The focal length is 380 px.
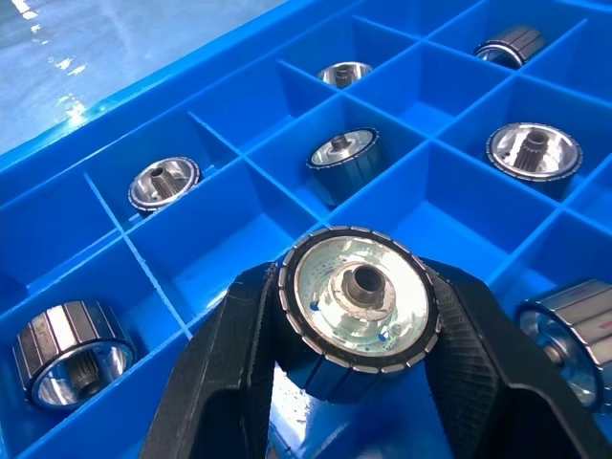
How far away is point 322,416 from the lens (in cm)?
11.4

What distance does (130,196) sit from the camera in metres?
0.168

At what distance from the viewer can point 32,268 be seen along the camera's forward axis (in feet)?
0.558

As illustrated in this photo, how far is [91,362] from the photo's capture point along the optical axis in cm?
12.8

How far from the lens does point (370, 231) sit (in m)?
0.090

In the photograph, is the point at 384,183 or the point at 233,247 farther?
the point at 233,247

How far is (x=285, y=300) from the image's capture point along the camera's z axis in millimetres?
75

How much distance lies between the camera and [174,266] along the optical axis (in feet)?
0.539

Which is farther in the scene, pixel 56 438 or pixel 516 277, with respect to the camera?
pixel 516 277

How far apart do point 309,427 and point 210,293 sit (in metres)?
0.072

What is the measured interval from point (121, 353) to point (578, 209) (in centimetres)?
17.5

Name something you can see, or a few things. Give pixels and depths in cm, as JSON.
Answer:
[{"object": "roller", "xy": [359, 299], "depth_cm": 7.6}]

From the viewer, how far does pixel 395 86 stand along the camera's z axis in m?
0.196

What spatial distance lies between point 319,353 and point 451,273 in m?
0.034

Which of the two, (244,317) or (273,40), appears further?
(273,40)

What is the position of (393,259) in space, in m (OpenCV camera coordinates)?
(0.020, 0.006, 0.086)

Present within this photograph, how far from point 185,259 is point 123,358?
1.86 inches

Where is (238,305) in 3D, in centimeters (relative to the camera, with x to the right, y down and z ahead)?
(-1.2, 1.4, 7.2)
